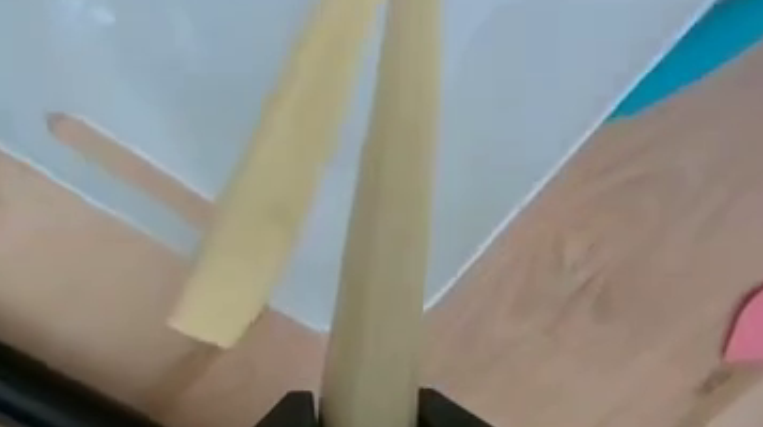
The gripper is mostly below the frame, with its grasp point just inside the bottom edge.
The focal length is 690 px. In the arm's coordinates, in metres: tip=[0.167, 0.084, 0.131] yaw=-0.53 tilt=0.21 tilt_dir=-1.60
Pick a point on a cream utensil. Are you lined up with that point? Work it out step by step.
Cream utensil: at (383, 223)
Going straight down, the gripper lands at: (356, 413)
Offset right in the picture ≈ 0.002 m
Offset up in the picture ≈ 0.032 m
Picture right, in the arm's axes = (cos(yaw), sin(yaw)) = (cos(-0.53), sin(-0.53)) = (0.863, -0.506)
Picture up, in the arm's axes = (-sin(yaw), cos(yaw)) = (0.506, 0.863)
Move = offset right · picture right + offset up · picture up = 0.002 · (0.863, -0.506) + 0.032 · (0.506, 0.863) = (0.018, 0.027) m
New position = tip + move = (0.167, 0.084) + (0.018, 0.027) = (0.185, 0.111) m
Length of the move = √(0.018² + 0.027²) = 0.032 m
Lined up (within 0.02 m)? 0.032 ≥ 0.02, so no
